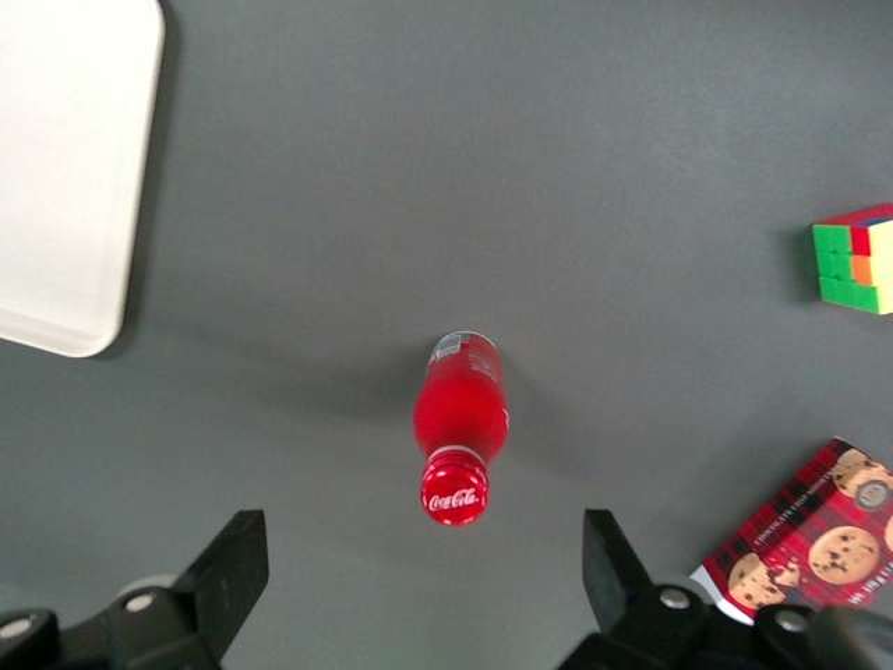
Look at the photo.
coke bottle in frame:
Yes
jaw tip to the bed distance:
No bed in view
